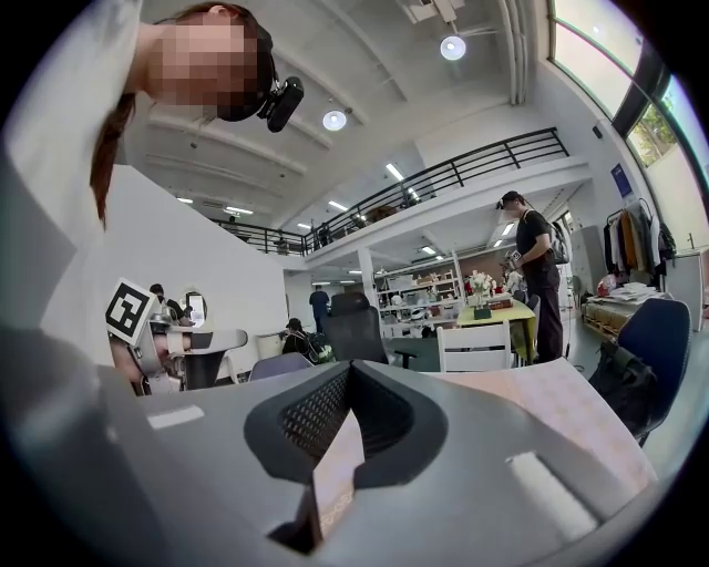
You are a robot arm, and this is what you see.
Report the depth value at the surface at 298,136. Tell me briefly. 4.22 m or so.
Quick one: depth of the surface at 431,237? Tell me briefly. Roughly 4.25 m from the viewpoint.
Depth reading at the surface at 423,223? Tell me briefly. 3.22 m from the camera.
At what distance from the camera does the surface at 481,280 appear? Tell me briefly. About 1.19 m from the camera.
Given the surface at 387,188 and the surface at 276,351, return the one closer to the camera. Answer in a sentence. It's the surface at 276,351.
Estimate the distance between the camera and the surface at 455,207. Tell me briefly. Estimated at 2.78 m.
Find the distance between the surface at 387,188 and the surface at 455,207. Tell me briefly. Looks like 1.85 m.
